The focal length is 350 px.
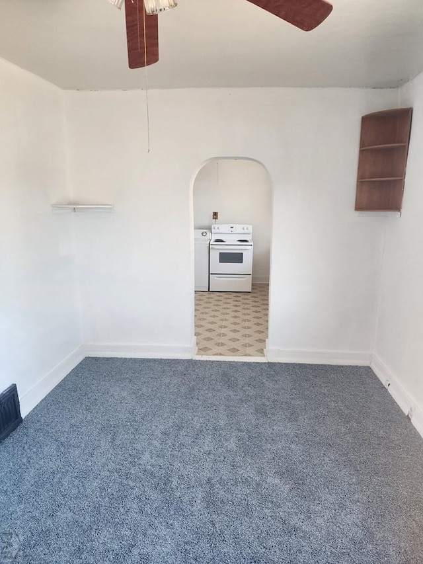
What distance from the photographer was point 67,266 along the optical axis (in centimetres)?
312

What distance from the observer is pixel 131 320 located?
340 centimetres

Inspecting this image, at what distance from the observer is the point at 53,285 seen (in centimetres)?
291

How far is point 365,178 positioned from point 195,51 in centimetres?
167

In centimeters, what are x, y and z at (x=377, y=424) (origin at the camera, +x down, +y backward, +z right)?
(98, -242, 114)

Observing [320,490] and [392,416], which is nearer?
[320,490]

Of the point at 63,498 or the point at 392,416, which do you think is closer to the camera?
the point at 63,498

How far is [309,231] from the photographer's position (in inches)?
122

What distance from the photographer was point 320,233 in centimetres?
309

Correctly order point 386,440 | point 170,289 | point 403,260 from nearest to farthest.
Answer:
1. point 386,440
2. point 403,260
3. point 170,289

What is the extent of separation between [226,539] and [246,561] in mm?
126

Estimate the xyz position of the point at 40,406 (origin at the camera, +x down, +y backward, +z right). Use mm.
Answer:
(926, -2611, -1267)

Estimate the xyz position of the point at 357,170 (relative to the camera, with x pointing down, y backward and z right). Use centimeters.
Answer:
(-94, -296, 122)

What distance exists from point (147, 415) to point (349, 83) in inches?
116

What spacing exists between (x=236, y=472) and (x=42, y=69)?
2.93 m

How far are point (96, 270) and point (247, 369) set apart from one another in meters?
1.67

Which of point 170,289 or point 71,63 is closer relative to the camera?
point 71,63

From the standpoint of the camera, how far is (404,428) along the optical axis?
93.4 inches

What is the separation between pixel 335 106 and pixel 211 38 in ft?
4.55

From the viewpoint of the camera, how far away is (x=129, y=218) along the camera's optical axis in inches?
125

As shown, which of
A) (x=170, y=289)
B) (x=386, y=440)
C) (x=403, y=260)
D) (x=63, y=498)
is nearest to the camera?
(x=63, y=498)

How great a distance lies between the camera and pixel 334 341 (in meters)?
3.29

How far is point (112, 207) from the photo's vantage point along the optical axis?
316cm
